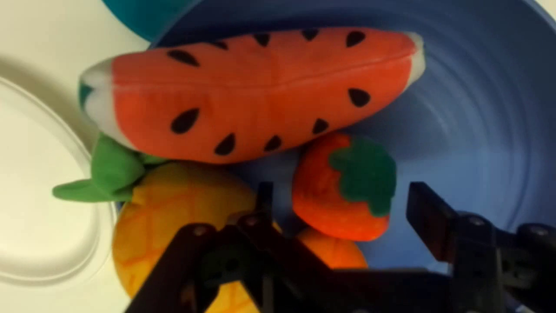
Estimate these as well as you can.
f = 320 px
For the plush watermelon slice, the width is 0.053 meters.
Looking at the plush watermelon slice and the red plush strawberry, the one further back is the red plush strawberry.
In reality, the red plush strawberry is 0.053 meters wide.
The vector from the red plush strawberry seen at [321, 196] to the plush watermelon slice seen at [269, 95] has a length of 0.062 meters.
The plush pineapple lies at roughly 0.143 meters from the camera.
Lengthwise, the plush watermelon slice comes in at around 0.139 meters.
